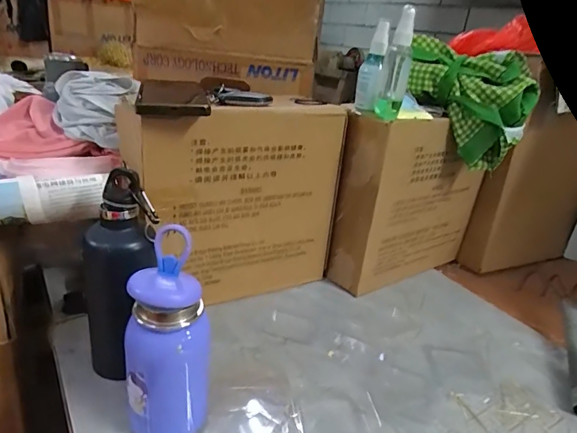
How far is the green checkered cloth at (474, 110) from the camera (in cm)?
63.0
